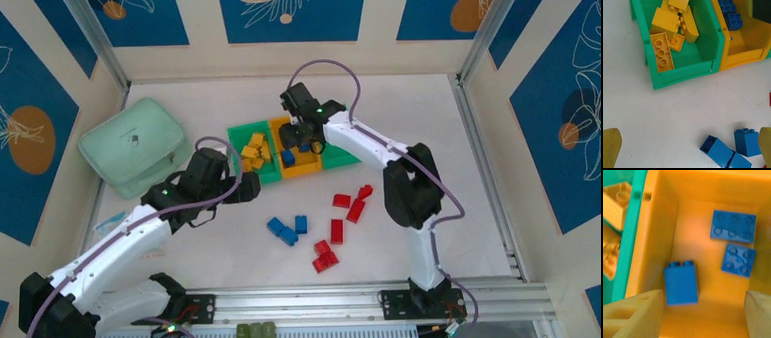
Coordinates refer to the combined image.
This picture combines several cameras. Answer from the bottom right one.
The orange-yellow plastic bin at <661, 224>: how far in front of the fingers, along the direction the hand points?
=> I'd say 68 mm.
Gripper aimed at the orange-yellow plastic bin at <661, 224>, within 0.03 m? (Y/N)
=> N.
